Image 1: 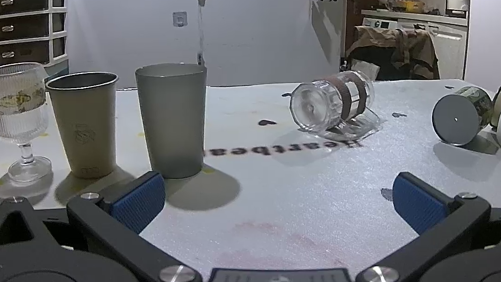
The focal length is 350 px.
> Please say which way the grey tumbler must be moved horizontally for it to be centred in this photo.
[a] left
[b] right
b
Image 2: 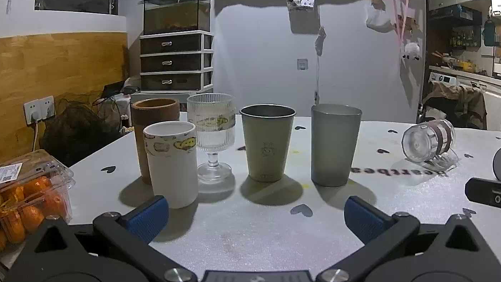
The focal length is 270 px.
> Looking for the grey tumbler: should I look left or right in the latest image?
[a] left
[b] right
b
